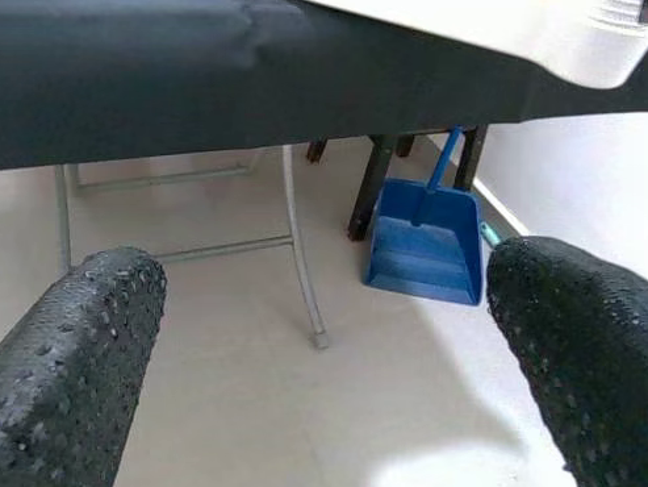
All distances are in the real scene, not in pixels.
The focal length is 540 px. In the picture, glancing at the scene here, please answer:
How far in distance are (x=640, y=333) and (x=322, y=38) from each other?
34.9 centimetres

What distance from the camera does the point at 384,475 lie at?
890mm

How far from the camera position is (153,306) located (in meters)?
0.093

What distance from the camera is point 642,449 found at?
0.067m

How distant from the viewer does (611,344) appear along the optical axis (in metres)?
0.073

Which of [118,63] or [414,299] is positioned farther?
[414,299]

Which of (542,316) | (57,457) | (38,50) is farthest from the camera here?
(38,50)

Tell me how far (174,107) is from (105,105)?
0.153 ft

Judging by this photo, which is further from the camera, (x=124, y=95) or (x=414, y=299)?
(x=414, y=299)

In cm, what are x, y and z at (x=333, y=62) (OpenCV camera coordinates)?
(0.7, -13.4, 39.3)

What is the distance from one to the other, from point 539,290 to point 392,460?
2.933 feet

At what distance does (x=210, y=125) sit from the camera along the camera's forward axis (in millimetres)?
393

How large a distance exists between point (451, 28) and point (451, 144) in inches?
30.65

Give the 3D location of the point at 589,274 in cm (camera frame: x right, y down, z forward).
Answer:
(3.9, 0.4, 8.2)

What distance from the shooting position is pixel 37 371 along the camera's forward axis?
0.060 m

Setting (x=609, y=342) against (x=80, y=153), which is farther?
(x=80, y=153)

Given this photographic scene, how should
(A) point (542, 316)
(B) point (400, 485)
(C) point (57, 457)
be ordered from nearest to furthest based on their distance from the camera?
(C) point (57, 457) → (A) point (542, 316) → (B) point (400, 485)

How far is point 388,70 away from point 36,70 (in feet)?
0.829

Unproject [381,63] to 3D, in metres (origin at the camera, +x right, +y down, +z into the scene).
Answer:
(0.044, -0.138, 0.407)

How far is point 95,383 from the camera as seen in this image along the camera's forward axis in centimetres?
6.8

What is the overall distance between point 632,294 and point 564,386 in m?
0.017

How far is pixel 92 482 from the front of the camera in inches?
2.69

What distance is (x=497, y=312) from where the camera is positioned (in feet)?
0.335
